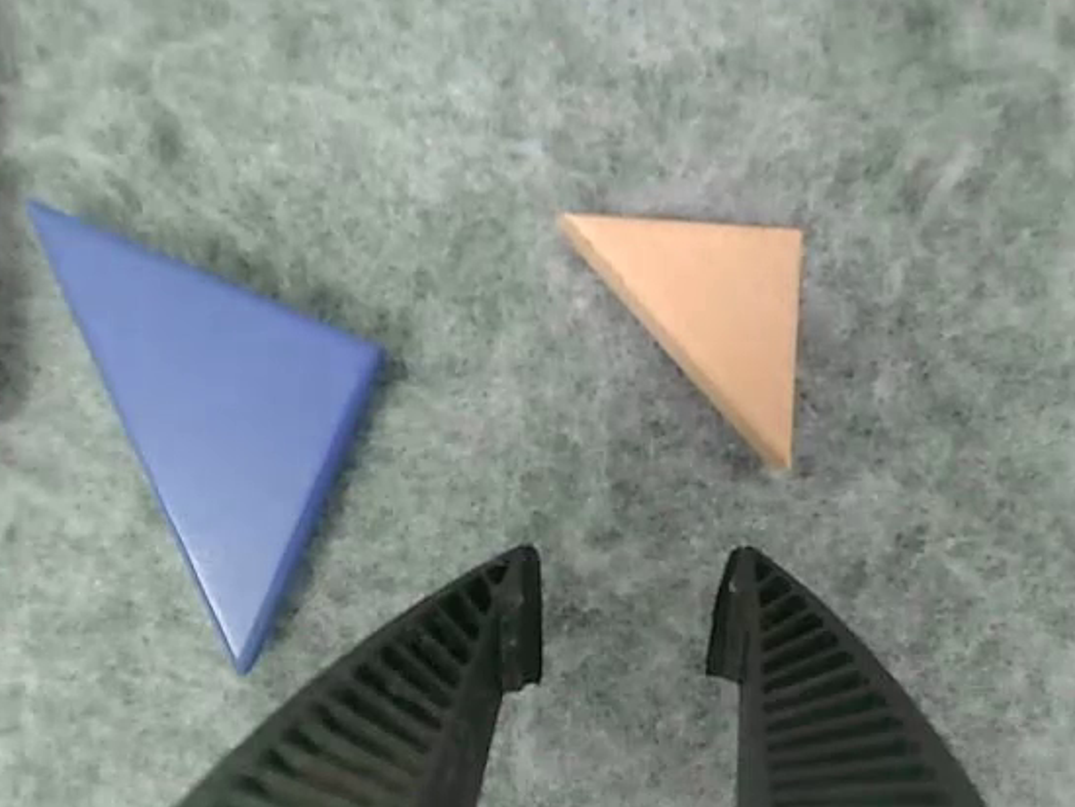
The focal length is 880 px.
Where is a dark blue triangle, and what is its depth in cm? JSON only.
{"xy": [221, 395], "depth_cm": 11.4}
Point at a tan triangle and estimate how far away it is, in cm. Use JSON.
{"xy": [708, 317], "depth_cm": 12.2}
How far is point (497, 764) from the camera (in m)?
0.130
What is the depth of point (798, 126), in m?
0.132
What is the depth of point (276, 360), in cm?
11.5
